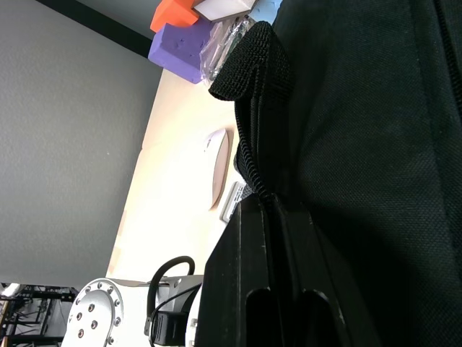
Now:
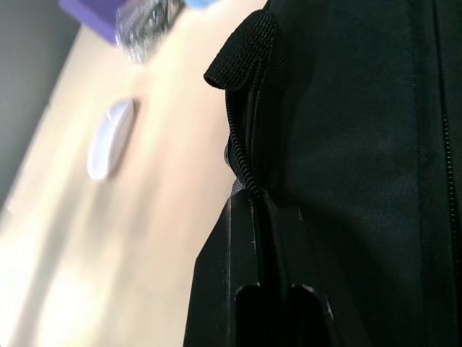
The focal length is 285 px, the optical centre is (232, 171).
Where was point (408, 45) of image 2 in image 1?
moved
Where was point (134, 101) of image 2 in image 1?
[228, 131]
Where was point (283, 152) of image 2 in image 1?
moved
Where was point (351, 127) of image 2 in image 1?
moved
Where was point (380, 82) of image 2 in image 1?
moved
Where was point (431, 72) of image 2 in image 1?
moved
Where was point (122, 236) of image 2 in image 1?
hidden
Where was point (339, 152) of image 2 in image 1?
moved
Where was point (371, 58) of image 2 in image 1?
moved
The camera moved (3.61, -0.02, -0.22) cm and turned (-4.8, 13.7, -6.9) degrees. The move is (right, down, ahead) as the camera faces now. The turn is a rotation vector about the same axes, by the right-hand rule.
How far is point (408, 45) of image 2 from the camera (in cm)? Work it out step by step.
Match in image 1: it moved, so can't triangulate
Estimated depth ~ 10.5 cm
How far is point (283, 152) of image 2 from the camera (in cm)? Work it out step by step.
Match in image 1: it moved, so can't triangulate
Estimated depth ~ 11.0 cm
